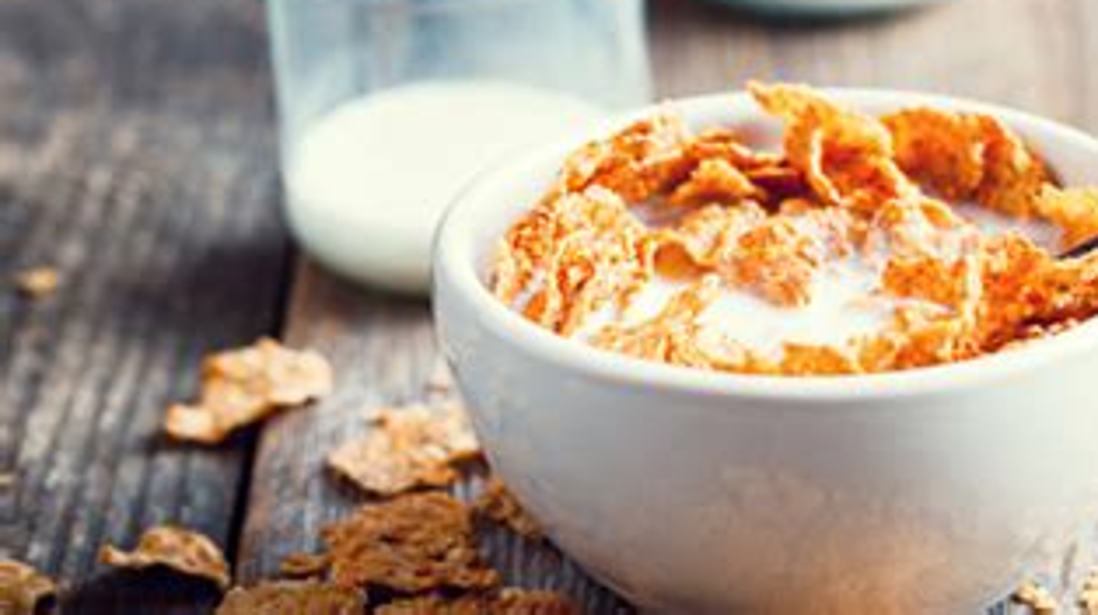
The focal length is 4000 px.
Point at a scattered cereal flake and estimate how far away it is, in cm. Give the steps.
Location: (407, 546)
Edge pixels: (323, 543), (477, 550)
Apparent size = sqrt((477 - 323)^2 + (550 - 543)^2) = 154 px
Physical size: about 2.6 cm
Depth = focal length * physical size / apparent size = 4000 * 2.6 / 154 = 67.5 cm
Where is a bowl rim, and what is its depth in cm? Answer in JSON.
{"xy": [781, 389], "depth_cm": 60.4}
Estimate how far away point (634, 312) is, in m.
0.644
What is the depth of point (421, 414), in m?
0.731
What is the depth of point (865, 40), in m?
0.906
